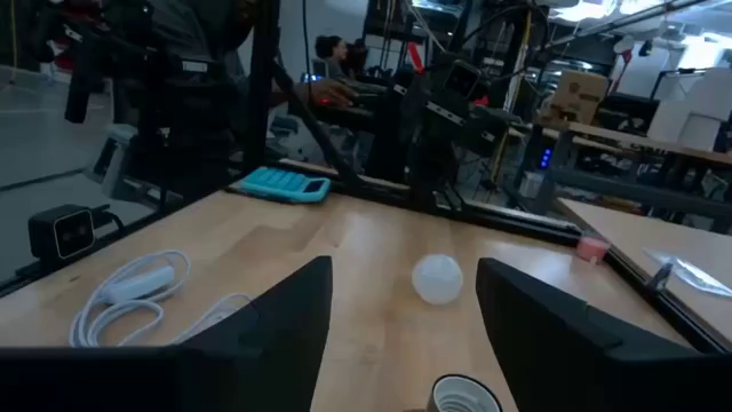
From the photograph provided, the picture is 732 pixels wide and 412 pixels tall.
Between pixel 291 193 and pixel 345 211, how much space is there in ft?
0.342

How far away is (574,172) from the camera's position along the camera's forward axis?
7.632 feet

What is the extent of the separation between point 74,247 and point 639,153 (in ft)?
9.955

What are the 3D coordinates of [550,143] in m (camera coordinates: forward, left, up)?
(2.770, -1.358, 0.484)

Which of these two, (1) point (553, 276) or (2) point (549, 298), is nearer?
(2) point (549, 298)

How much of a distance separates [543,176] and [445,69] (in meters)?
2.122

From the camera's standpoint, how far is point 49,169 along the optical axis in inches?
99.03

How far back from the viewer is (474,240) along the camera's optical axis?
2.187 ft

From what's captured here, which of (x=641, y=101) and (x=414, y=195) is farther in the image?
(x=641, y=101)

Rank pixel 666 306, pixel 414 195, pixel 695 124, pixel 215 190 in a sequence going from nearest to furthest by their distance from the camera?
pixel 666 306, pixel 215 190, pixel 414 195, pixel 695 124

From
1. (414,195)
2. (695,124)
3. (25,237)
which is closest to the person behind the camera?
(25,237)

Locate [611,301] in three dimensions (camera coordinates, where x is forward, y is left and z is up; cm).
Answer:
(54.3, -35.6, -13.6)

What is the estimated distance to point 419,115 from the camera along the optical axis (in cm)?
60.3

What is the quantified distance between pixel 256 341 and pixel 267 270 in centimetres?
40.3

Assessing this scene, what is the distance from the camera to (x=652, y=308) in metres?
0.547

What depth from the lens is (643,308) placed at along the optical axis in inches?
21.35

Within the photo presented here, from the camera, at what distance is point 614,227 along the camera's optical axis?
0.941 meters

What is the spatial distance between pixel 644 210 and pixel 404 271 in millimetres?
2664

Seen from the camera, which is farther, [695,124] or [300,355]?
[695,124]

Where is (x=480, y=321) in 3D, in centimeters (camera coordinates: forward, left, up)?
(43.0, -13.0, -13.0)

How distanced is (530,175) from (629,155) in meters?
0.651

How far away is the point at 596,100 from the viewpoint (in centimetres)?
238.3

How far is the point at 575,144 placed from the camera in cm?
257.2
